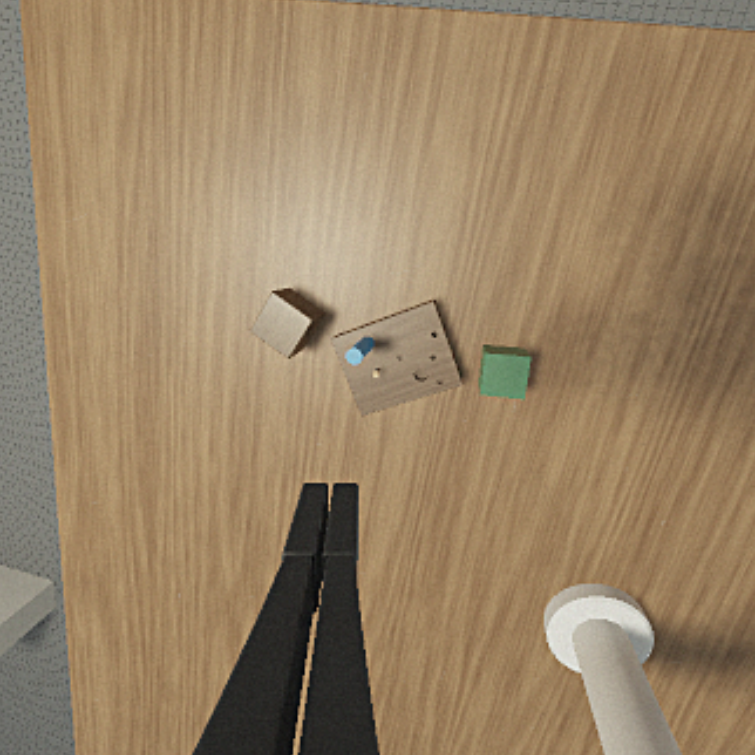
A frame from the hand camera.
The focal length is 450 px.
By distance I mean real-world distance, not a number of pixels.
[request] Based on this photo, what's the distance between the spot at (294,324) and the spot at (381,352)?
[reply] 76 mm
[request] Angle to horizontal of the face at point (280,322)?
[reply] 0°
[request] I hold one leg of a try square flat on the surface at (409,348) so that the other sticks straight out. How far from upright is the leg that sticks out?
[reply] 1°
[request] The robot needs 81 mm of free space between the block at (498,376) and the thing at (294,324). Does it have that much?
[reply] yes
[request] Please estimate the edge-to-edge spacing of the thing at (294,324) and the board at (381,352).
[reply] 17 mm
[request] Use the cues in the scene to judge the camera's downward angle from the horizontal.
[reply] 72°
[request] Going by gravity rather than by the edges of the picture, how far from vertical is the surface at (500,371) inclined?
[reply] 90°
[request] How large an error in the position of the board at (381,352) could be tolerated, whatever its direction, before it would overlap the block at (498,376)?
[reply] 13 mm
